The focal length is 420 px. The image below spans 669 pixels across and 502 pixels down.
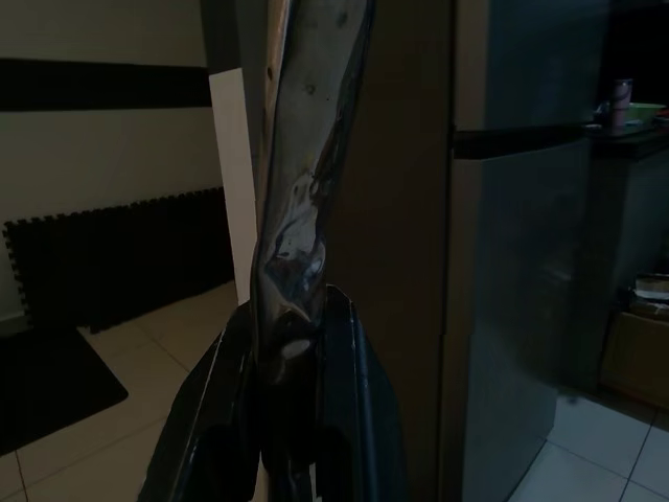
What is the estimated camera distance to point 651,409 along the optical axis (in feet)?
3.658

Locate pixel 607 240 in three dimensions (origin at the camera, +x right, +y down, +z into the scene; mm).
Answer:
(680, -9, 1052)

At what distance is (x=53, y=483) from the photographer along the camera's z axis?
1.004 m

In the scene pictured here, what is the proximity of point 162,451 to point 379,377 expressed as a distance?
0.035 meters

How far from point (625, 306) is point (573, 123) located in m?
0.595

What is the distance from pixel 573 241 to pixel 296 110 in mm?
983

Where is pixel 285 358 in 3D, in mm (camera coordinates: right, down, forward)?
(-9, 20, 72)

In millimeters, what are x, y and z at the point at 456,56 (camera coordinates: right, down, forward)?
(161, -253, 567)

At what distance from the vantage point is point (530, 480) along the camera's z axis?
930 millimetres

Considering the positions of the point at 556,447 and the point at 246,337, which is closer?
the point at 246,337

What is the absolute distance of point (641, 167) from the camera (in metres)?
1.058

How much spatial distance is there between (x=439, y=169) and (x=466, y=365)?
0.315 metres

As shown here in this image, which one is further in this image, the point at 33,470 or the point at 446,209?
the point at 33,470

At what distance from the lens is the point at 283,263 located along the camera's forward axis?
6.9 cm

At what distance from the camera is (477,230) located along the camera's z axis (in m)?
0.612

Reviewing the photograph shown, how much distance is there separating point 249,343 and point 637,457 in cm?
124.4

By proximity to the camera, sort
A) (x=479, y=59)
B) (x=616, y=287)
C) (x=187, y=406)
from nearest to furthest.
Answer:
(x=187, y=406) < (x=479, y=59) < (x=616, y=287)

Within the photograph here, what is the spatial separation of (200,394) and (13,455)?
1.434 meters

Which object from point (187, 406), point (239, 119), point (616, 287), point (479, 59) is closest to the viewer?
point (187, 406)

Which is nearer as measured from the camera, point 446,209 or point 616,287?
point 446,209

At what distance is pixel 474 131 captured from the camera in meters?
0.586

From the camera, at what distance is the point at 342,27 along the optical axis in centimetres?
6.8

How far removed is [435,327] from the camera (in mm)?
694
